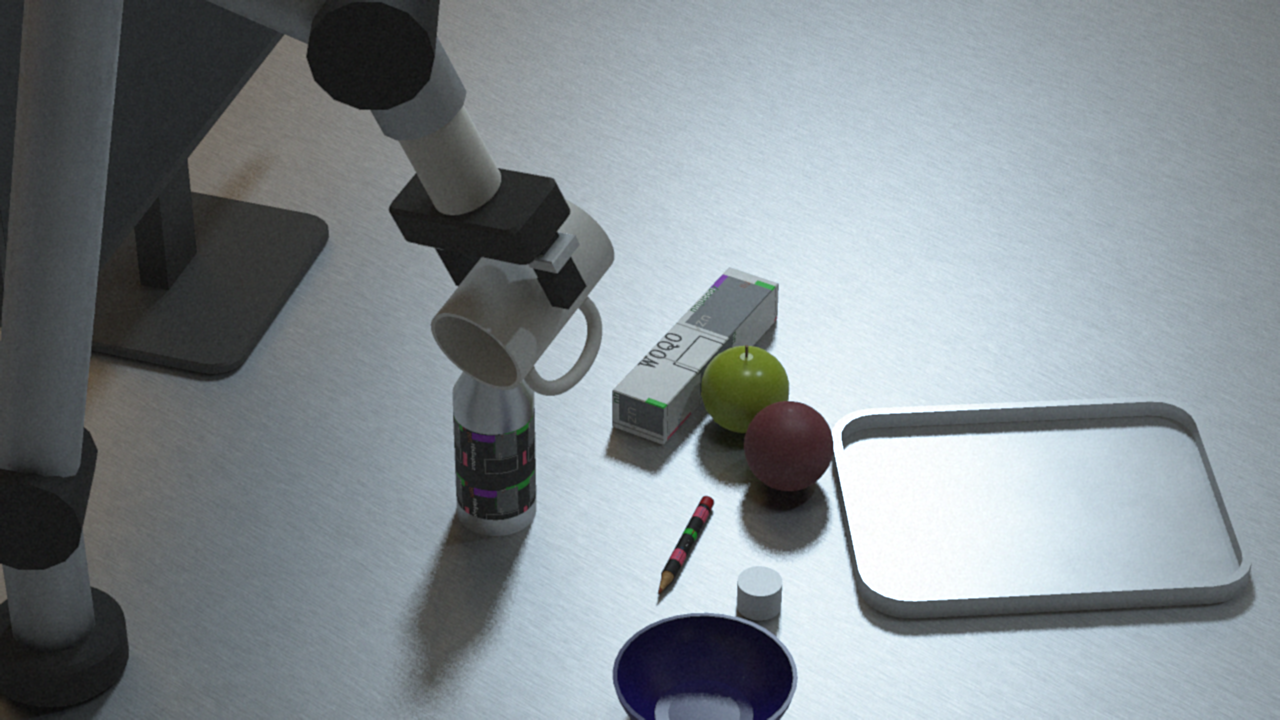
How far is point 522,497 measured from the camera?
226.7 centimetres

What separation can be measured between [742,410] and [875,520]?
13.4 centimetres

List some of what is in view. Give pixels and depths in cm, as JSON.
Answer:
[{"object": "cap", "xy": [759, 593], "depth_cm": 219.5}, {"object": "ball", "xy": [789, 445], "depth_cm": 227.8}]

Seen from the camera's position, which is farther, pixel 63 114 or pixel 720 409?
pixel 720 409

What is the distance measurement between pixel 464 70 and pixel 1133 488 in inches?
30.96

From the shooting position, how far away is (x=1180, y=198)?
2.633m

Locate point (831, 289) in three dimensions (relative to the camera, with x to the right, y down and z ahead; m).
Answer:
(0.155, -0.057, 2.526)

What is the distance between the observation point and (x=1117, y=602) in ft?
7.271

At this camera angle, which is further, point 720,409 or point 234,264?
point 234,264

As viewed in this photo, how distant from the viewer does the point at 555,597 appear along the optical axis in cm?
222.6

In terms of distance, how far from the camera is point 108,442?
2363 millimetres

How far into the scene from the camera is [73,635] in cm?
212.4

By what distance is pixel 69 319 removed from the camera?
1.961 meters

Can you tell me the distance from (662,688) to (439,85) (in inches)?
19.92

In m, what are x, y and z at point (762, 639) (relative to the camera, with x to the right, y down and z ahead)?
(0.084, 0.192, 2.141)

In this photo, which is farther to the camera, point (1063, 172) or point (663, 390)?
point (1063, 172)

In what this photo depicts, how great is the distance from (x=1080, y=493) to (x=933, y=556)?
0.135m

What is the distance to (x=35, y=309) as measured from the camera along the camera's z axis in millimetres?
1951
